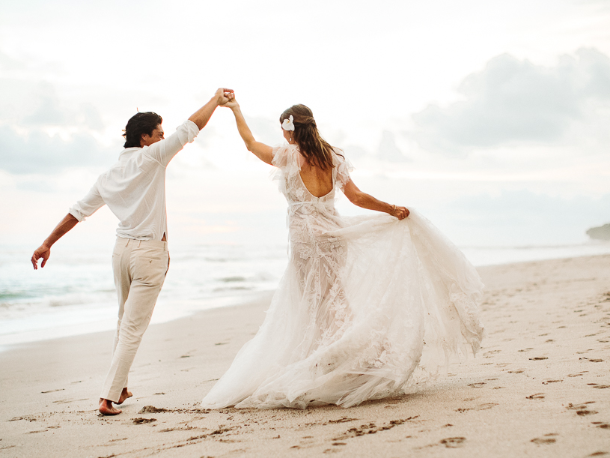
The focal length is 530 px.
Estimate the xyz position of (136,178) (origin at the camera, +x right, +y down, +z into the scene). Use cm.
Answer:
(-125, -38, 390)

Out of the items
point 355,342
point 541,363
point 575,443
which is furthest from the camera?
point 541,363

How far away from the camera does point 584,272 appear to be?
1339 centimetres

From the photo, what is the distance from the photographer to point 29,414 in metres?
4.14

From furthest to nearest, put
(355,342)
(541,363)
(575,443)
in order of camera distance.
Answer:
(541,363)
(355,342)
(575,443)

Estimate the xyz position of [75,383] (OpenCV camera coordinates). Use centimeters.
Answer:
(-231, 155, 533)

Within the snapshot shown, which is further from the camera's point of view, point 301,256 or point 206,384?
point 206,384

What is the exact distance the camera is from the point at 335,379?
357cm

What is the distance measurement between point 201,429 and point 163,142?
199cm

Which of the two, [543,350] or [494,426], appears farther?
[543,350]

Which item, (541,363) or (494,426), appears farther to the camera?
(541,363)

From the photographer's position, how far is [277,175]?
398 cm

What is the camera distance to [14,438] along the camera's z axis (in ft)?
11.3

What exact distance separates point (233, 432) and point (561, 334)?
3.86 metres

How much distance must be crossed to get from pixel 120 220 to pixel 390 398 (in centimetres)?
238

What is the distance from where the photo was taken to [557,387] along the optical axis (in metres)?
3.42

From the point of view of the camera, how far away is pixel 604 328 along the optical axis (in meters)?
5.39

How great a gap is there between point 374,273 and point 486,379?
115 centimetres

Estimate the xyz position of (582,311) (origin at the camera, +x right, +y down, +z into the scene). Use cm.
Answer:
(356, 105, 670)

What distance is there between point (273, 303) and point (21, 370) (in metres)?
3.80

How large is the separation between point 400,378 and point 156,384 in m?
2.56

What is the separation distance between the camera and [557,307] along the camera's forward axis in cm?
738

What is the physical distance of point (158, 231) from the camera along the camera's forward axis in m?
3.96
